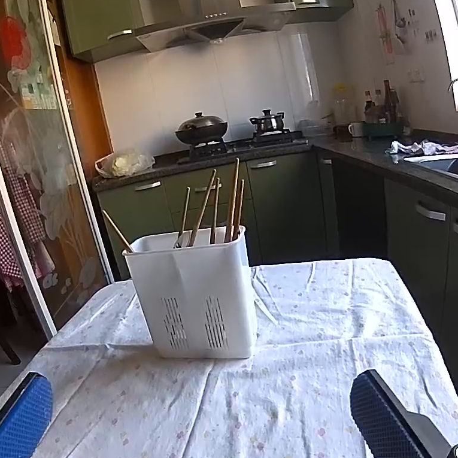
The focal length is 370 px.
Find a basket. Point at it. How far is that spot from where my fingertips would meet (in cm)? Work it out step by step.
Where the fingertips would meet: at (200, 378), depth ≈ 12.9 cm
Basket: at (194, 293), depth ≈ 43.4 cm
Forward = object depth − fingertip depth = 43.4 − 12.9 = 30.5 cm
Right of the fingertips ≈ -0.4 cm
Down from the fingertips ≈ -1.7 cm
Distance = √(forward² + right² + down²) = √(30.5² + (-0.4)² + (-1.7)²) = 30.5 cm
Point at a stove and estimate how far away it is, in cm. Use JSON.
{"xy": [211, 150], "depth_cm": 215.3}
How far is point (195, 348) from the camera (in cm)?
47.3
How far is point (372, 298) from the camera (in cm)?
51.8
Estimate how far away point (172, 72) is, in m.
2.23
